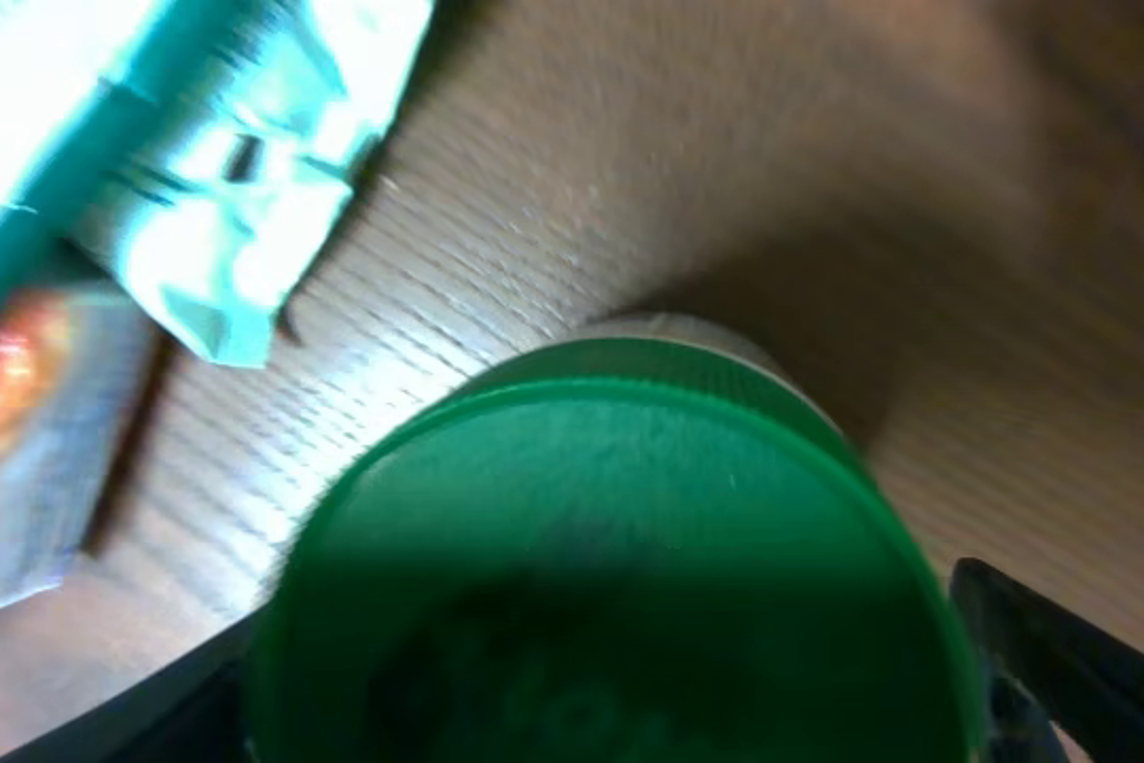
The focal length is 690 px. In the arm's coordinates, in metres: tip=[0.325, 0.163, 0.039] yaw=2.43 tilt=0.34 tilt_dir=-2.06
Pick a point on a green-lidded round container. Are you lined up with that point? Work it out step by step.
Green-lidded round container: at (609, 573)
Spot straight below the gripper: (652, 521)
Gap right in the picture ≈ 0.000 m
Gap up in the picture ≈ 0.021 m (measured parallel to the ground, though from here the point appears below the landing spot)
Picture right, in the arm's axes = (cos(yaw), sin(yaw)) = (cos(2.43), sin(2.43)) = (-0.757, 0.653)
Picture up, in the arm's axes = (-sin(yaw), cos(yaw)) = (-0.653, -0.757)
Move = gap right * picture right + gap up * picture up = 0.000 * (-0.757, 0.653) + 0.021 * (-0.653, -0.757) = (-0.014, -0.016) m
Goal = tip + move = (0.325, 0.163) + (-0.014, -0.016) = (0.311, 0.147) m
Length of the move = sqrt((-0.014)^2 + (-0.016)^2) = 0.021 m
Lined up (within 0.02 m)? 0.021 >= 0.02, so no
